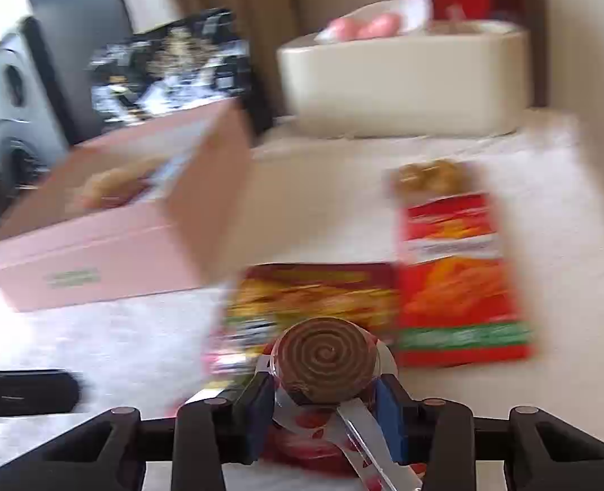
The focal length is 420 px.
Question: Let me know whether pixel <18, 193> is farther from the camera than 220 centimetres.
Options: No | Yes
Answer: No

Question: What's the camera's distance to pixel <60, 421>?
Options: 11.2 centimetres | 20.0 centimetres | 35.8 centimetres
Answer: 20.0 centimetres

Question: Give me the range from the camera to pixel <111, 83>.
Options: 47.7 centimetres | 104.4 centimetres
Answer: 47.7 centimetres

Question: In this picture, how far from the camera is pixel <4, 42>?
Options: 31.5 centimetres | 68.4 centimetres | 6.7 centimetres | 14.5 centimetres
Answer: 68.4 centimetres

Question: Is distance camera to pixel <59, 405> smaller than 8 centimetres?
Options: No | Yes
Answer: No

